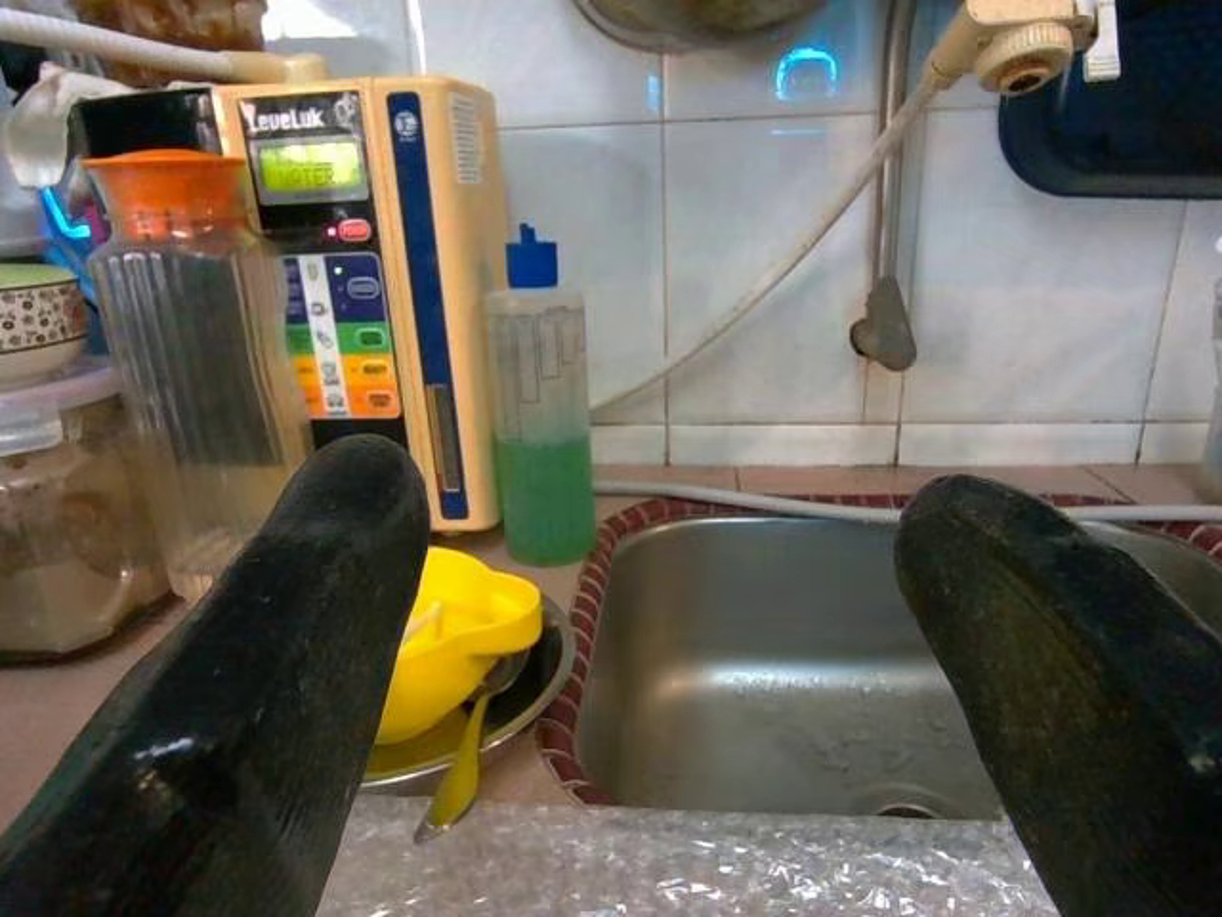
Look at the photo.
In a camera coordinate system whose z axis points into the scene, would the utensil at [455, 793] sit at a higher z than the green soap bottle at [537, 319]?
(1) yes (2) no
(2)
Suppose the image is mirrored top-to-bottom; is the utensil at [455, 793] then positioned lower in it than the green soap bottle at [537, 319]?
(1) no (2) yes
(1)
If depth keying removed only the more distant of the green soap bottle at [537, 319] and the utensil at [455, 793], would the utensil at [455, 793] disappear from the picture?
(1) yes (2) no
(2)
